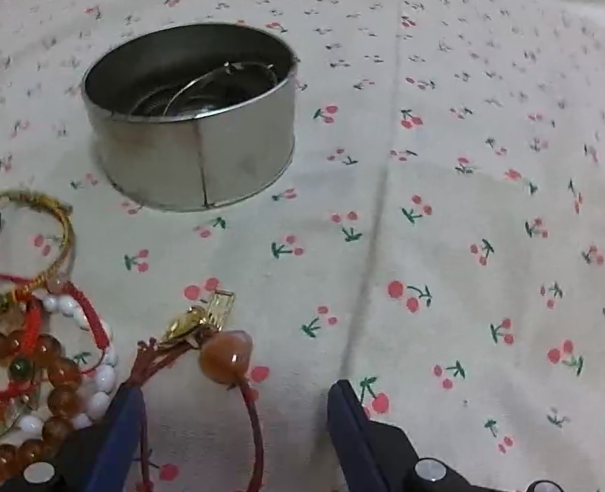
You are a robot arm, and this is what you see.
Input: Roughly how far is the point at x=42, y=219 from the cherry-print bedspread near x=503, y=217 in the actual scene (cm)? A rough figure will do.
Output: 21 centimetres
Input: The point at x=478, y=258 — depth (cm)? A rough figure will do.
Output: 16 centimetres
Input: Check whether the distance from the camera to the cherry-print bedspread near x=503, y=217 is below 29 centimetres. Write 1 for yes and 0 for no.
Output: 1
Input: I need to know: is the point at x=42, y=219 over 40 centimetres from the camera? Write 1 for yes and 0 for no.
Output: 0
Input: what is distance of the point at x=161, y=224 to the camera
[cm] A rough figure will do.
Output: 17 centimetres
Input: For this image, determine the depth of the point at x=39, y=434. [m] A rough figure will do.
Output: 0.11 metres
